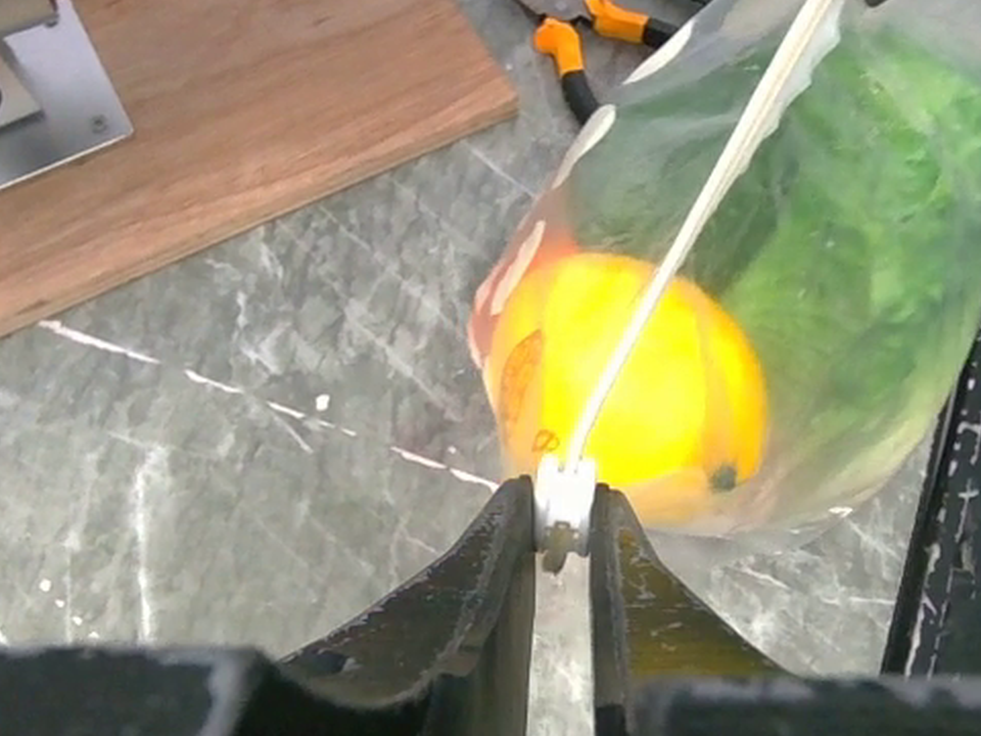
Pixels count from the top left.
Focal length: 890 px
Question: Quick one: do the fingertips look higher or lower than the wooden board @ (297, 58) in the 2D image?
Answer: lower

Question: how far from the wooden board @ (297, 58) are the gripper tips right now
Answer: 373 mm

